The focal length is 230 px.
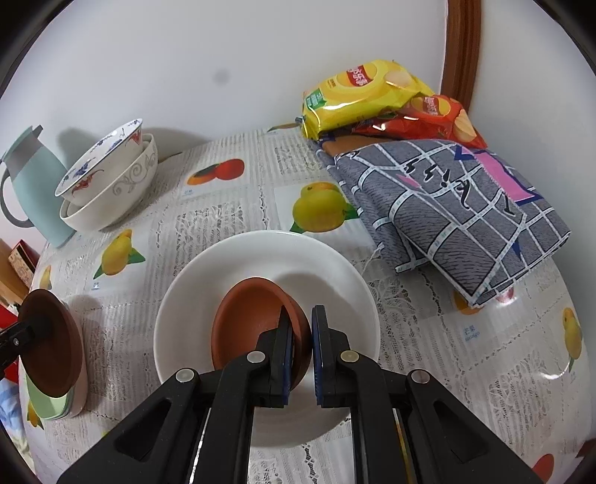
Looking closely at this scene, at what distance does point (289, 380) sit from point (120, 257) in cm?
25.6

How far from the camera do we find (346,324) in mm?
119

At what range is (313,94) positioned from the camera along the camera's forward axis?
26.8 centimetres

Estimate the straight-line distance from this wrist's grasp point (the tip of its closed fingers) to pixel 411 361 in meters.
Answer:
0.089

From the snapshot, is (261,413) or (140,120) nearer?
(261,413)

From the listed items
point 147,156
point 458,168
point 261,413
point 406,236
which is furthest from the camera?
point 147,156

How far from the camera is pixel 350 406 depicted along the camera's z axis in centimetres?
6.6

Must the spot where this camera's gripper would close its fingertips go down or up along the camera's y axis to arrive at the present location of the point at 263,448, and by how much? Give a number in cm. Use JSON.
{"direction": "down", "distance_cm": 4.8}

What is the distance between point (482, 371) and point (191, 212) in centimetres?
32.7

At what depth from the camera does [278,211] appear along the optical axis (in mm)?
228

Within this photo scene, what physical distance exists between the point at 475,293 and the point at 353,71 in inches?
12.49

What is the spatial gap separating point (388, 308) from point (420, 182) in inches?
4.87

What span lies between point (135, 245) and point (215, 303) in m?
0.165

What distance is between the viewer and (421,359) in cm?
14.0

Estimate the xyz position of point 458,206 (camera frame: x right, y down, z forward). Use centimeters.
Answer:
(14.8, -4.5, 17.9)

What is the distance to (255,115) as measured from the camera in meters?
0.351

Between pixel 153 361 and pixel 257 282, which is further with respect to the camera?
pixel 153 361

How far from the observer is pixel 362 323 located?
4.28 inches

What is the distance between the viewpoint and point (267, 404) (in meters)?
0.065

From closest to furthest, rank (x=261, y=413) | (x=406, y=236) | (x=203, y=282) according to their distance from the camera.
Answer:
(x=261, y=413)
(x=203, y=282)
(x=406, y=236)

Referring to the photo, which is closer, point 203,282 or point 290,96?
point 203,282

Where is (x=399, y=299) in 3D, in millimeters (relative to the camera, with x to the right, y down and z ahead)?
(76, 35, 167)

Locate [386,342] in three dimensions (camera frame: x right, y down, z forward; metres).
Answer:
(0.061, 0.065, 0.151)

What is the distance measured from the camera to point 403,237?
171mm

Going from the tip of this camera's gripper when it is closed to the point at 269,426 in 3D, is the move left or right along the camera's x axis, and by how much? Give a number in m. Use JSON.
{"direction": "left", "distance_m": 0.017}

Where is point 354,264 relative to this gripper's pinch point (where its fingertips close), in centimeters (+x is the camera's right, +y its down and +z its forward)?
(4.2, -2.7, 6.1)

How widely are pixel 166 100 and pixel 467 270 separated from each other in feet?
1.510
